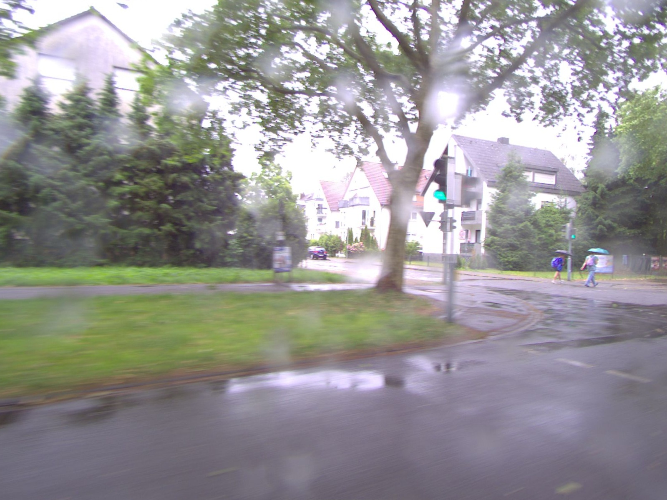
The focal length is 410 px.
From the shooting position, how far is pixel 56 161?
19.9 m

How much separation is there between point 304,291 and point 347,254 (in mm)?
37645

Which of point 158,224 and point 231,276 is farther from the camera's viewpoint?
point 158,224

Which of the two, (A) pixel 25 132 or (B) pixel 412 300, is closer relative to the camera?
(B) pixel 412 300

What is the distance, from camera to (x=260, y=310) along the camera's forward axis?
776cm

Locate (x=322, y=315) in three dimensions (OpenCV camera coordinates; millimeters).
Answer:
(-199, 1135, 7354)

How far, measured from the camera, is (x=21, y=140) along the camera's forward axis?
63.5ft

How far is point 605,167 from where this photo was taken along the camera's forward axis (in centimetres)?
3514

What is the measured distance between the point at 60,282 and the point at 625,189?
4261 cm

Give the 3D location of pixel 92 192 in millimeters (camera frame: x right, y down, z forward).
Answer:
(-11720, -2701, 20451)

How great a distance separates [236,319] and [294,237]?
1641 cm

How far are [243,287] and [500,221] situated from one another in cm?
2685

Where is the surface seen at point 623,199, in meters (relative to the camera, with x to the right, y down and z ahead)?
(24.41, -4.10, 33.82)

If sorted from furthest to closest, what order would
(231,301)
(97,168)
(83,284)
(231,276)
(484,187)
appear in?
(484,187) > (97,168) > (231,276) > (83,284) > (231,301)

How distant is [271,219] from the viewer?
901 inches

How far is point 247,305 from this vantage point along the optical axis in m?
8.16

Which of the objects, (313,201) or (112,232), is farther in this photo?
(313,201)

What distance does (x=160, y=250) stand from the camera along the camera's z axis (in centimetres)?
2255

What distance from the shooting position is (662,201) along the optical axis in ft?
120

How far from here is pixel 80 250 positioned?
2011 cm

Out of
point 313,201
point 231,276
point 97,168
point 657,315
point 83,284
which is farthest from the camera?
point 313,201

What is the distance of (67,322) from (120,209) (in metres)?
17.6

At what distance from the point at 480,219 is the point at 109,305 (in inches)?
1305
